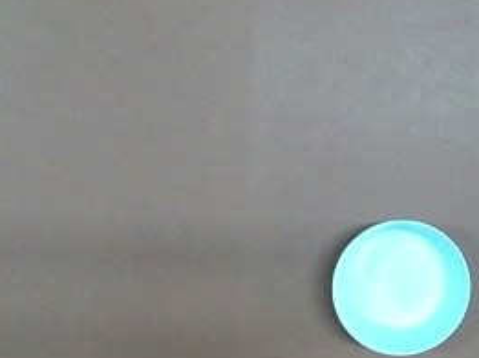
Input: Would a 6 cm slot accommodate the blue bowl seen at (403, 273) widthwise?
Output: No.
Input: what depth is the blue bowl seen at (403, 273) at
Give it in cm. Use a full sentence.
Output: The z-distance from the camera to the blue bowl seen at (403, 273) is 64.7 cm.
